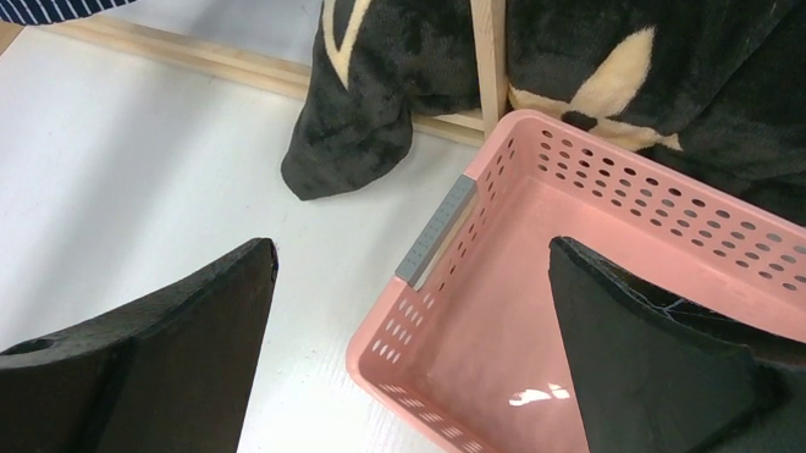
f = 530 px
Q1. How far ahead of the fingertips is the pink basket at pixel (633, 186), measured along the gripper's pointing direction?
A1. about 14.3 cm

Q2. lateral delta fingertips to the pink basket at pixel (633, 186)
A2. 14.8 cm to the right

